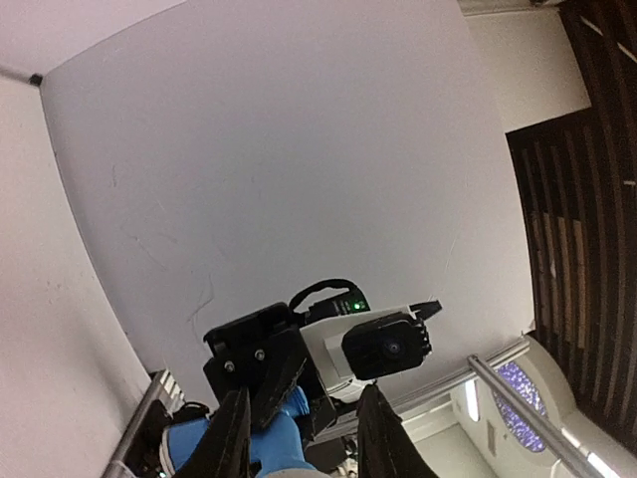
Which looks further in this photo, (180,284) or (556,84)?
(556,84)

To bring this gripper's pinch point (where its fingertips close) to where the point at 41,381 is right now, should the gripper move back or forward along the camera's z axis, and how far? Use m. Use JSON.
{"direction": "forward", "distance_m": 0.260}

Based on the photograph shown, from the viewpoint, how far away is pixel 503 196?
2.321ft

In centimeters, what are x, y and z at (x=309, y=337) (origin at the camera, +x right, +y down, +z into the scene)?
(-0.1, 7.3, 23.1)

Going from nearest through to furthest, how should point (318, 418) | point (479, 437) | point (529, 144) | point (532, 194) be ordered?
point (318, 418)
point (529, 144)
point (532, 194)
point (479, 437)

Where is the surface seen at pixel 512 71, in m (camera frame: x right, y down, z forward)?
(0.885, -0.708, 1.188)

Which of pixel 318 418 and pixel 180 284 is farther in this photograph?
pixel 180 284

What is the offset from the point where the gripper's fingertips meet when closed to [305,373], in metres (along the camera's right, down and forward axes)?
(-0.004, 0.039, 0.113)

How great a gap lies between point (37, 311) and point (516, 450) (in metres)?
4.480

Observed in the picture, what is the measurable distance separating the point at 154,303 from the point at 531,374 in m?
2.877

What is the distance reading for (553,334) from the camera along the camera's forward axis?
211.6cm

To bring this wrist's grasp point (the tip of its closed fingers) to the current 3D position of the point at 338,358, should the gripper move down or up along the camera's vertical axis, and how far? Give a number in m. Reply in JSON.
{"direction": "down", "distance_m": 0.032}

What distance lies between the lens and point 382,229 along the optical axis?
692mm

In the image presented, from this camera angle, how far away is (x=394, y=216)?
0.690 m

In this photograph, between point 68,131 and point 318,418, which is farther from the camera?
point 68,131

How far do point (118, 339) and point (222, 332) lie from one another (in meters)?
0.541

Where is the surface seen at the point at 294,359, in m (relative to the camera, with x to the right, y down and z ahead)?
(-0.010, 0.075, 0.191)

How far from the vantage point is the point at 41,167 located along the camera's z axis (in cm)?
50.8

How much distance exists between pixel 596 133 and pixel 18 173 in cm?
221.6

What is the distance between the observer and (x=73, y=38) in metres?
0.496

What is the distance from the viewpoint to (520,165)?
2048mm

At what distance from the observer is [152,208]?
63.9 centimetres

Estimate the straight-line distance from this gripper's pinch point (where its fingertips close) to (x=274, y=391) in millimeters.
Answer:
76

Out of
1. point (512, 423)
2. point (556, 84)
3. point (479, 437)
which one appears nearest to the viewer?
point (556, 84)

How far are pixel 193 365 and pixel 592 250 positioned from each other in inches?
84.85

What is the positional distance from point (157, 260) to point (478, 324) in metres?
0.764

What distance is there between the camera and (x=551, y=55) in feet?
3.883
